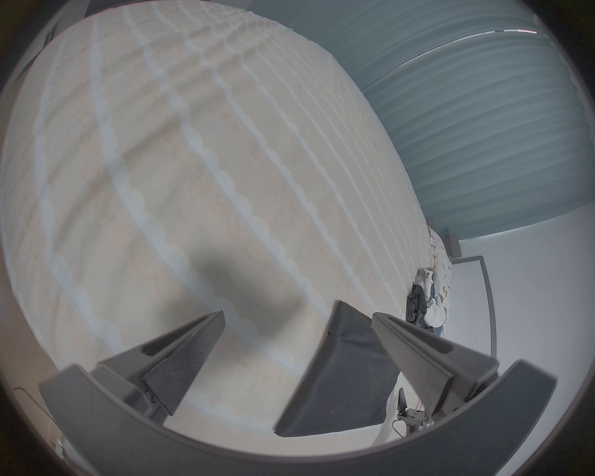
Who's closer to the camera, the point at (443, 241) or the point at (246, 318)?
the point at (246, 318)
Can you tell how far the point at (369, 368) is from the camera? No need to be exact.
around 21 cm
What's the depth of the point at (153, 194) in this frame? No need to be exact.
around 10 cm
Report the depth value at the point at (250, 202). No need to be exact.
around 16 cm
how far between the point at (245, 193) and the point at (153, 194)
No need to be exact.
around 8 cm
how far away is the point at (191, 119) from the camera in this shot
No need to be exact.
around 12 cm
